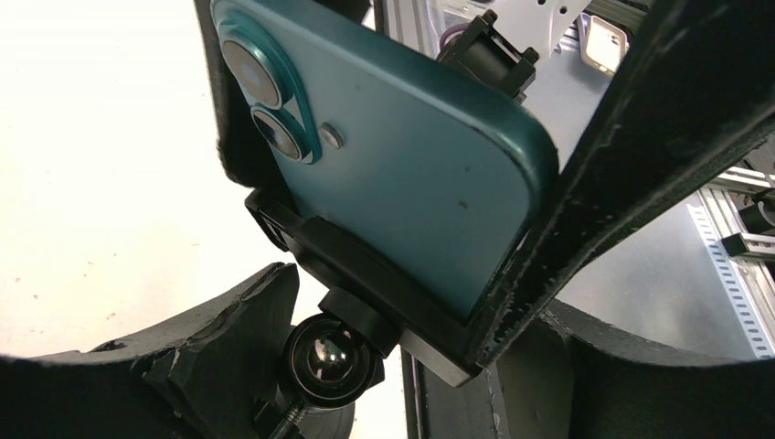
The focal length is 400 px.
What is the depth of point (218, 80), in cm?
8.9
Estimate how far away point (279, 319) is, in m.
0.13
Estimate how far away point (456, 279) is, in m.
0.09
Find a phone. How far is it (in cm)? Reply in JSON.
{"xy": [415, 157], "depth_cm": 6.7}
